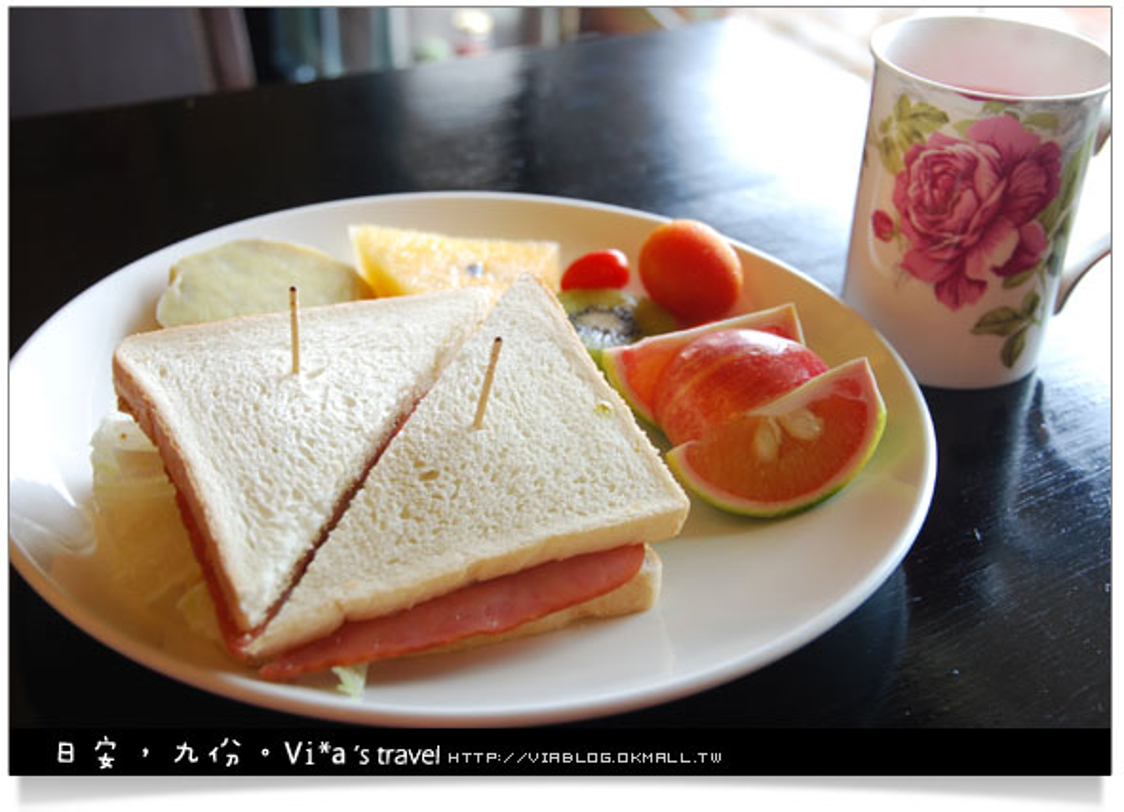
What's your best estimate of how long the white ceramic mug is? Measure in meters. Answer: 0.111
